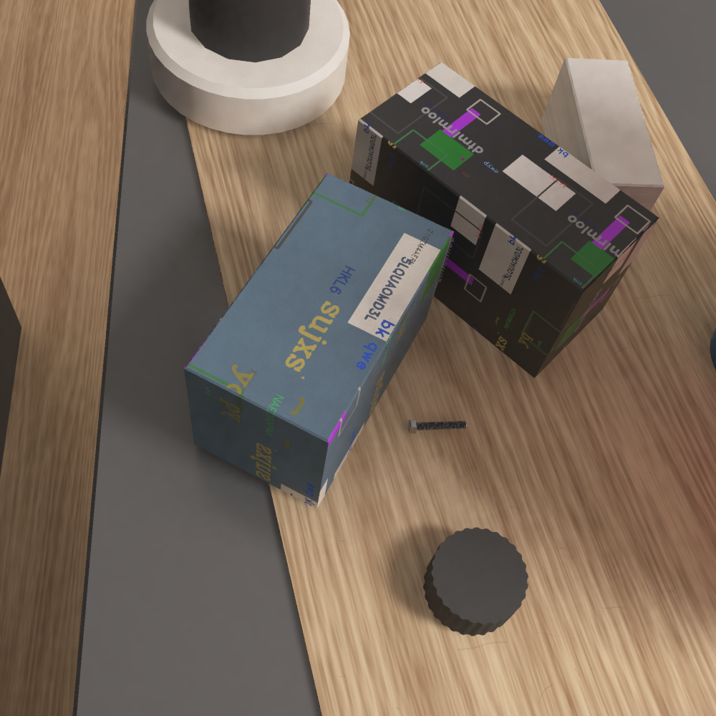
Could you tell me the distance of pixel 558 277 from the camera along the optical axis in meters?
0.382

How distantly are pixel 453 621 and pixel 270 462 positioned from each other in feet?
0.333

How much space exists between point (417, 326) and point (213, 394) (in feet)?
0.400

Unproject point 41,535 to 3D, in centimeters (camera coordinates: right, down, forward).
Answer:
(-37.2, 20.8, 103.9)

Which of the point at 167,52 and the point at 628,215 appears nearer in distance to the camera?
the point at 628,215

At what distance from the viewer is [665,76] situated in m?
0.571

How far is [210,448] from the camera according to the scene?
40.0 cm

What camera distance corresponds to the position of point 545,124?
20.66 inches

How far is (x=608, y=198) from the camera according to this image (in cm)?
40.4

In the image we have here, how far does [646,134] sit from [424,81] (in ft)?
0.417

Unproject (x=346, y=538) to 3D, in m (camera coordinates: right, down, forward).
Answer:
(-0.005, 0.080, 0.391)

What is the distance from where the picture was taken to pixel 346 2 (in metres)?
0.571

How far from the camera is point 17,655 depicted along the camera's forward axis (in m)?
0.970

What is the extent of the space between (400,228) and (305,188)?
0.116 meters

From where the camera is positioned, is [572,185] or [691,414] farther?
[691,414]

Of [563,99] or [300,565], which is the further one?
[563,99]

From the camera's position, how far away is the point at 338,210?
0.391 metres
